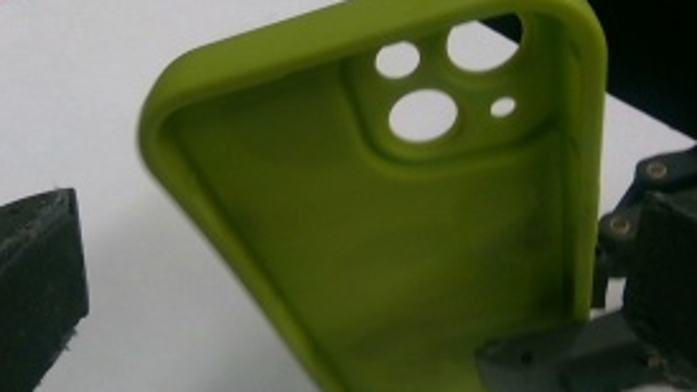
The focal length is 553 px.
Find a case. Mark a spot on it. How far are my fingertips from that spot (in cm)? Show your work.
Where the fingertips would meet: pixel (355, 204), depth ≈ 11.2 cm
Case: pixel (400, 211), depth ≈ 11.1 cm
Ahead = object depth - fingertip depth = 11.1 - 11.2 = -0.1 cm
Right of the fingertips ≈ 0.9 cm
Down from the fingertips ≈ 0.2 cm
Distance = √(ahead² + right² + down²) = √((-0.1)² + 0.9² + 0.2²) = 0.9 cm
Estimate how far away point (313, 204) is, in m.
0.11
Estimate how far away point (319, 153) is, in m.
0.10
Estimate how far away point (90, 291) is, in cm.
21.8
